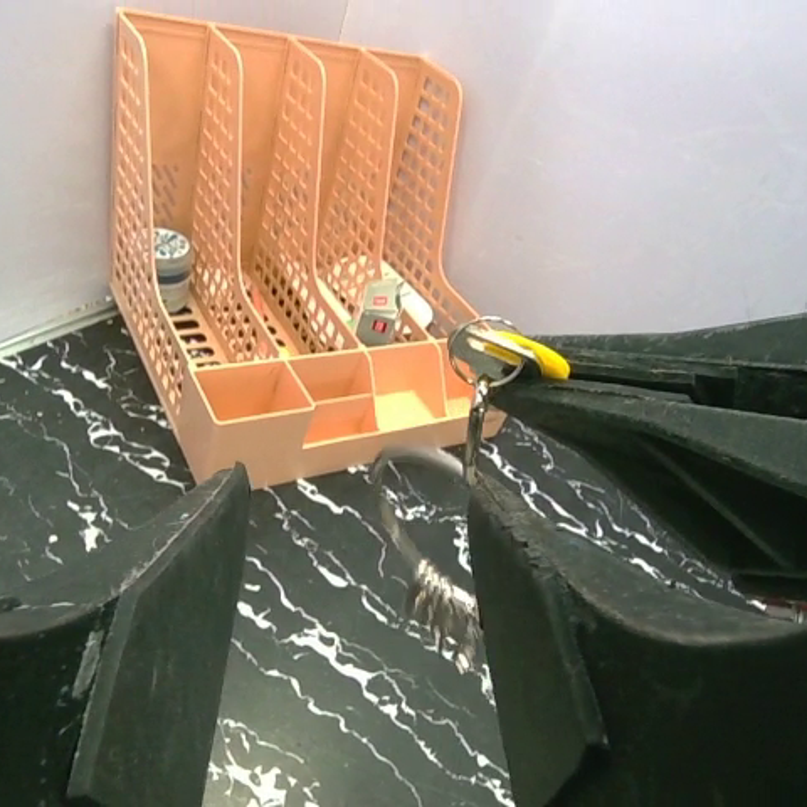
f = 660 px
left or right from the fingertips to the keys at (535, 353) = Right
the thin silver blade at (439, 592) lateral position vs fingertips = Right 62 millimeters
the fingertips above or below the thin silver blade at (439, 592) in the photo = Above
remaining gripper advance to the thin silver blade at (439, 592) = 144 millimeters
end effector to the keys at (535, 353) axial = 26 millimeters
